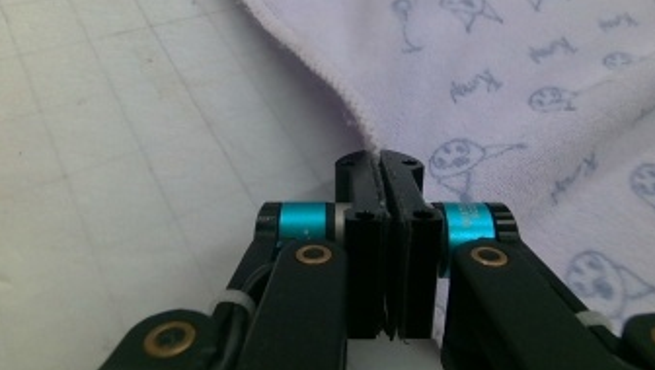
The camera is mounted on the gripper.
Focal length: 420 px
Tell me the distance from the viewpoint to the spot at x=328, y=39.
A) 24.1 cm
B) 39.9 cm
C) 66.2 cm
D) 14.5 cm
D
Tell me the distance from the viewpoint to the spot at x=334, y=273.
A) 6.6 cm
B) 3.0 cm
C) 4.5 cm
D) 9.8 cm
A
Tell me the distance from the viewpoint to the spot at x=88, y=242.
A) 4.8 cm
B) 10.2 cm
B
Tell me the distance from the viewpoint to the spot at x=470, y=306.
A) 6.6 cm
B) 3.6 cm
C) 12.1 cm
A
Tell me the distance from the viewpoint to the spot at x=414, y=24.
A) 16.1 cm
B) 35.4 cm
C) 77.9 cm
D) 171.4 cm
A
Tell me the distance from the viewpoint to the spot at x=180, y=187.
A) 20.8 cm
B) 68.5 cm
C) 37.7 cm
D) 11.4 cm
D
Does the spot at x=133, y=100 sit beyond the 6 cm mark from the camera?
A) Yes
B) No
A
